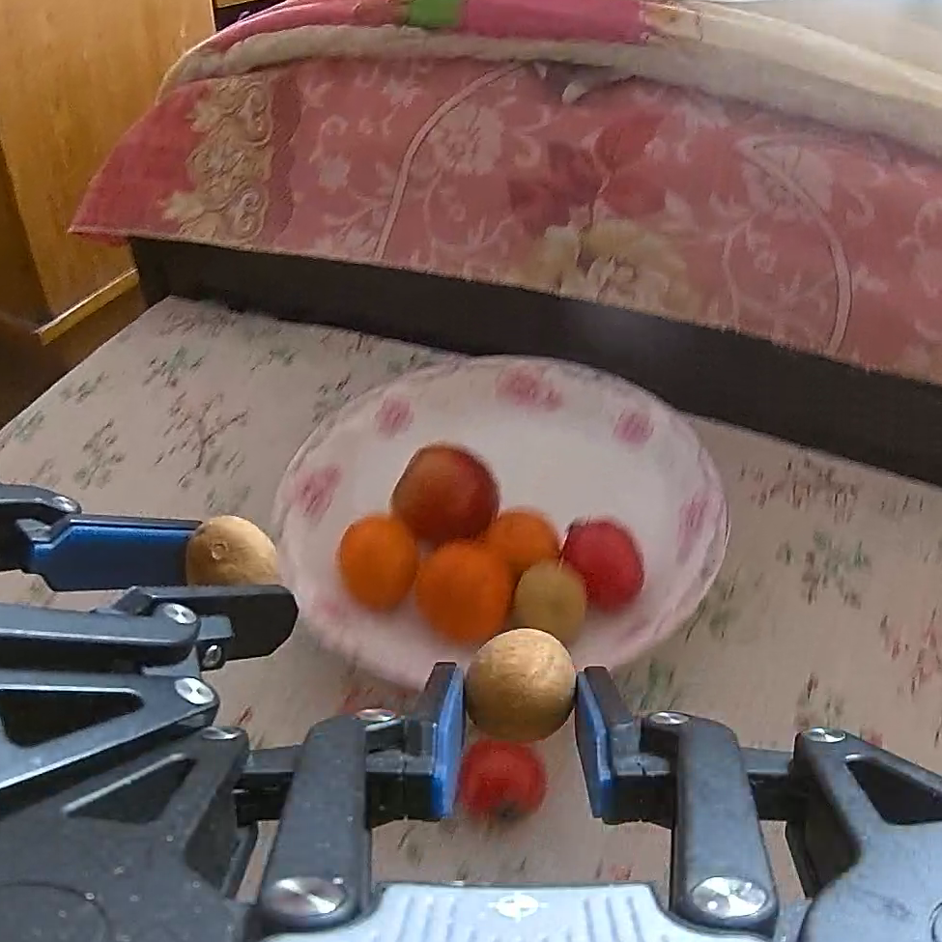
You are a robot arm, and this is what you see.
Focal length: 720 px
Is the claim 'the floral cloth seen at column 848, row 570 is not on the right side of the photo' correct? No.
Suppose each object is pasted where the other one was. Is the apple now to the right or left of the red tomato seen at column 604, row 562? Right.
If you stood in front of the camera, facing it, which way, right or left, would you turn your head to look straight at the wooden cabinet seen at column 56, row 87? Right.
